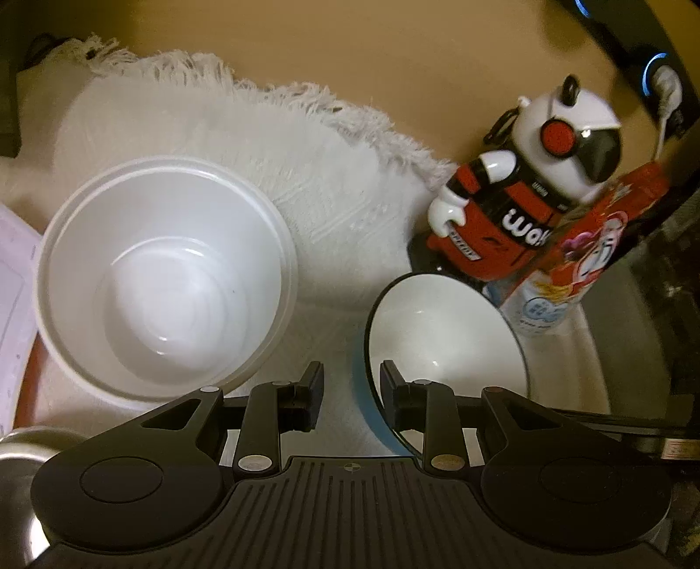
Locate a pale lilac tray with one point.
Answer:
(13, 285)

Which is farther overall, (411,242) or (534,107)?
(411,242)

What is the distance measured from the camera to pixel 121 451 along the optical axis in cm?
5.4

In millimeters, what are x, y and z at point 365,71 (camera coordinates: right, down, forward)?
(12, -184, 235)

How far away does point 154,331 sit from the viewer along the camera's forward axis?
0.192m

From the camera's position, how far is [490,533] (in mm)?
39

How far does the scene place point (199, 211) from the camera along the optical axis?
0.650 ft

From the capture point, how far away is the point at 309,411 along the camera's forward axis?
99 millimetres

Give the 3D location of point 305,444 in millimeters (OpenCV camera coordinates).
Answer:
(-31, 103, 201)

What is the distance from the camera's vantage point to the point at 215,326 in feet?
0.701

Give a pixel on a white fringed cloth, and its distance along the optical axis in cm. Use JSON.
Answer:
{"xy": [271, 145], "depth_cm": 23.6}

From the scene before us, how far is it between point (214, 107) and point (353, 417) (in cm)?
25.7

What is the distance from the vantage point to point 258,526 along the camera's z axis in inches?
1.68

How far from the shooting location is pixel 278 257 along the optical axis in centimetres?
17.5

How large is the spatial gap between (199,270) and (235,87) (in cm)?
15.1

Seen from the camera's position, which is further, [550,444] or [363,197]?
[363,197]

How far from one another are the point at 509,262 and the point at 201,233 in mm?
245

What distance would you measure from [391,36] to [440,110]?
0.288 ft

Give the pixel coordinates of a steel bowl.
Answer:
(17,481)
